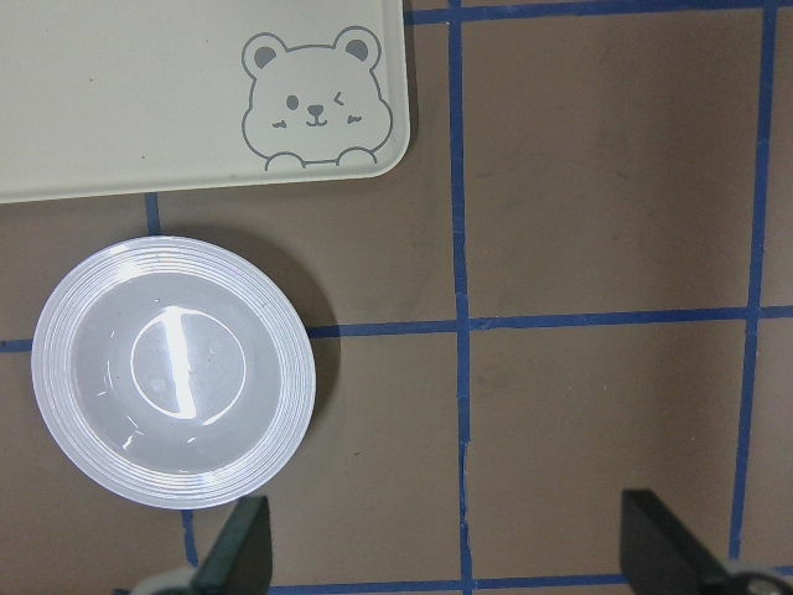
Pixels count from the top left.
Question: For the pale bear tray located at column 141, row 96 to come late in a sideways sweep across the picture, which side should the sweep start on, right or left?
Answer: Right

Question: If the robot was trying to centre the round white plate located at column 175, row 378, did its aim overshoot to the left?
Answer: No

